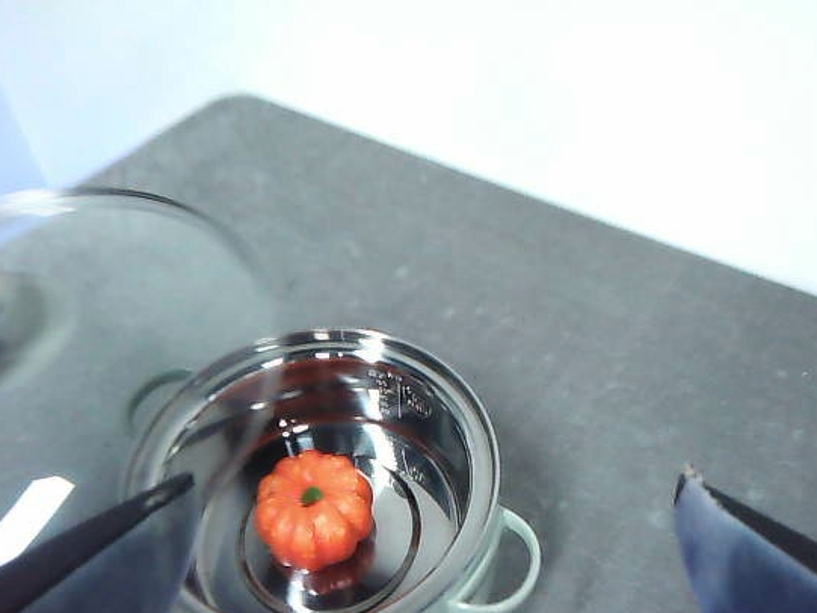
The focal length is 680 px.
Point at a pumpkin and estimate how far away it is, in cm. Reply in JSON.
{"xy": [314, 502], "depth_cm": 44.4}
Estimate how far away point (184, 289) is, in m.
0.725
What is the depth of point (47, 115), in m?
1.231
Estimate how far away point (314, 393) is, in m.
0.521
